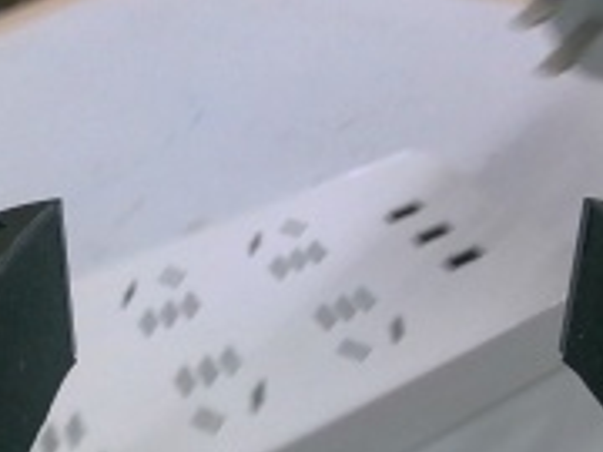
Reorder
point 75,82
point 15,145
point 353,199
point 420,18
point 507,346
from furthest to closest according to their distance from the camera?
1. point 420,18
2. point 75,82
3. point 15,145
4. point 353,199
5. point 507,346

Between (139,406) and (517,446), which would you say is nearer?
(139,406)

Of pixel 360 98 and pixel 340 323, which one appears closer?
pixel 340 323

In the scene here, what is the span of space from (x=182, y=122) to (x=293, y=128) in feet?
0.184

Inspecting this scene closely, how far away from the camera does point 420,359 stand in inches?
7.30

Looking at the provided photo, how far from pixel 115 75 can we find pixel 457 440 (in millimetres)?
289

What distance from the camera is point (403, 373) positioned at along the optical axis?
0.182 m

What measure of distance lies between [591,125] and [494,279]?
0.158 meters

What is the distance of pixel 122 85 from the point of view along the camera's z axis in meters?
0.393

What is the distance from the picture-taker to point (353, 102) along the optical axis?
1.193ft

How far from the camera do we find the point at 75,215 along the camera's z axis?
29.6cm

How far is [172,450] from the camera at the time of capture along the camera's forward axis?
6.55 inches

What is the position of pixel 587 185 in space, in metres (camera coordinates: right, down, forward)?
(0.113, -0.016, 0.295)

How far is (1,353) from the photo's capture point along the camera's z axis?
79mm

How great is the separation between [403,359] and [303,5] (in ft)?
1.121

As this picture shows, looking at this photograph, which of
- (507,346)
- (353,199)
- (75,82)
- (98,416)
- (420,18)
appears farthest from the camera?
(420,18)

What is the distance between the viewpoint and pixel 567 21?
0.154m

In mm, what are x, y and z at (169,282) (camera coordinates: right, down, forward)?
(-39, 17, 213)

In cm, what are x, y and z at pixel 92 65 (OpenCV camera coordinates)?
(-12.2, -9.4, 41.8)

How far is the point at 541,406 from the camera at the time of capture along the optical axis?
0.686ft

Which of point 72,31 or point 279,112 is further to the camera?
point 72,31

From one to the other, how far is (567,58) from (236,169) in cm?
18.2

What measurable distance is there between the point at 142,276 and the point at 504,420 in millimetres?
112
